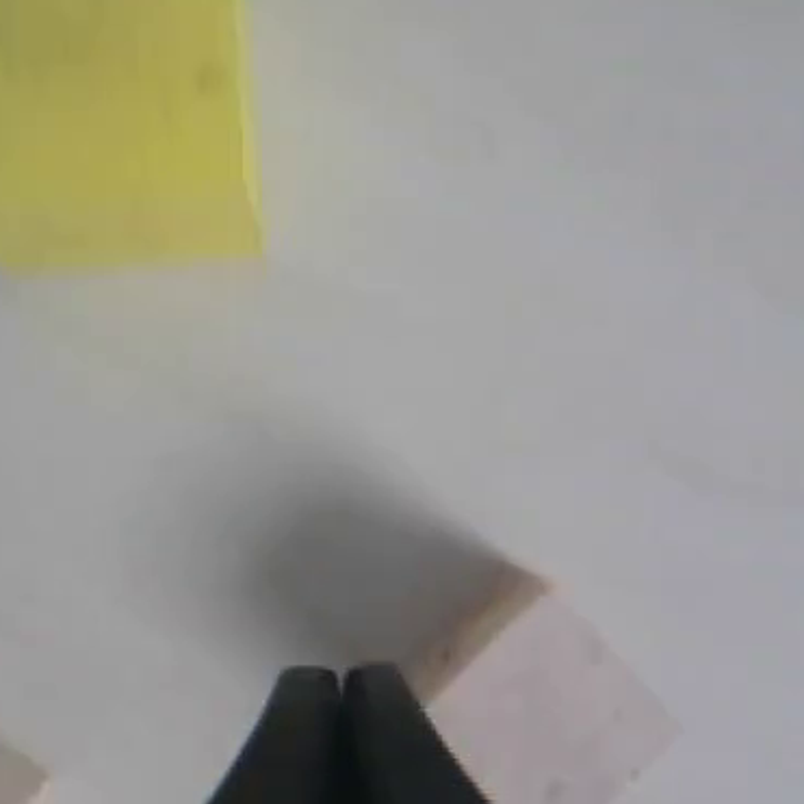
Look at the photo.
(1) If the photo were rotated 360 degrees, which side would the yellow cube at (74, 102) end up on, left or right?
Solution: left
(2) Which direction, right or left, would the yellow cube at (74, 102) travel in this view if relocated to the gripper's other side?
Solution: right
